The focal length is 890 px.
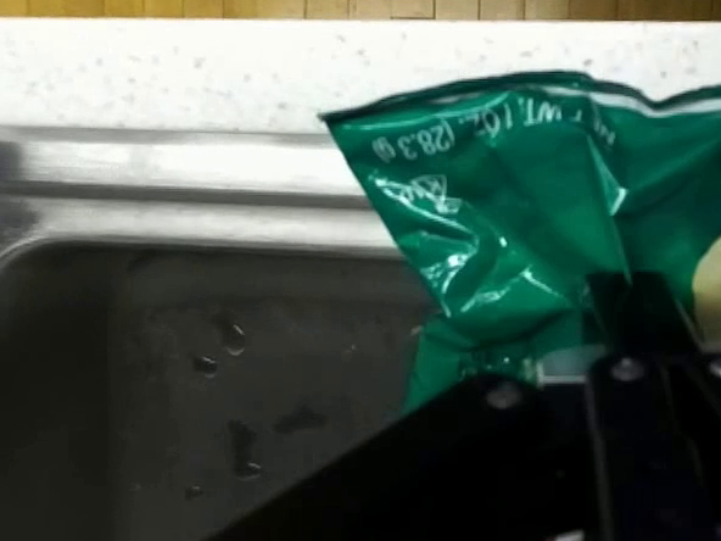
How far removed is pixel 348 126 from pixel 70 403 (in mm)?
315

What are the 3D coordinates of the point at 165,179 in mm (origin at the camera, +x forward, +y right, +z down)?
(328, -69, -33)

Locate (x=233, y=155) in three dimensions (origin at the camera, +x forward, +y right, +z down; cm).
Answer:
(31.8, -4.4, -4.1)

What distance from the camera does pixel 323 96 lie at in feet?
1.019

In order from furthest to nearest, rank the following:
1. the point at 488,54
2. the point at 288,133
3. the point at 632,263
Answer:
the point at 288,133 → the point at 488,54 → the point at 632,263

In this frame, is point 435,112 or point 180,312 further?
point 180,312

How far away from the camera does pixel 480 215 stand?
0.166m

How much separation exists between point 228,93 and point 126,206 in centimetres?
5.8

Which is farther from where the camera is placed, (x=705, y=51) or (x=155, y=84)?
(x=155, y=84)

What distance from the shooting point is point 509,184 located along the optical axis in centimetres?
16.3

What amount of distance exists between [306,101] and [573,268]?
0.171 meters

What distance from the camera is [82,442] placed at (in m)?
0.454

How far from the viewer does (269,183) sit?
316mm

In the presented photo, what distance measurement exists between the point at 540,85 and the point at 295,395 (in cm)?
32.6

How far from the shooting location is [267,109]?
31.7cm

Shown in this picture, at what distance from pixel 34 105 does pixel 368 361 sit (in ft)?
0.646

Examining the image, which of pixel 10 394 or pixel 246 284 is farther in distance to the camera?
pixel 246 284

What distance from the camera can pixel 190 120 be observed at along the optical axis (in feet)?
1.069

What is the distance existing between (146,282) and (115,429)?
79mm

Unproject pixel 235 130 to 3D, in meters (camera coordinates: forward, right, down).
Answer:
(0.320, -0.043, -0.050)

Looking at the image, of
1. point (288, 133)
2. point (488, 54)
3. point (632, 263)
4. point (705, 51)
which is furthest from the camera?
point (288, 133)

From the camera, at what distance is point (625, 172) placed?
6.23 inches

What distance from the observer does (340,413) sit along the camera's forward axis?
1.515 feet
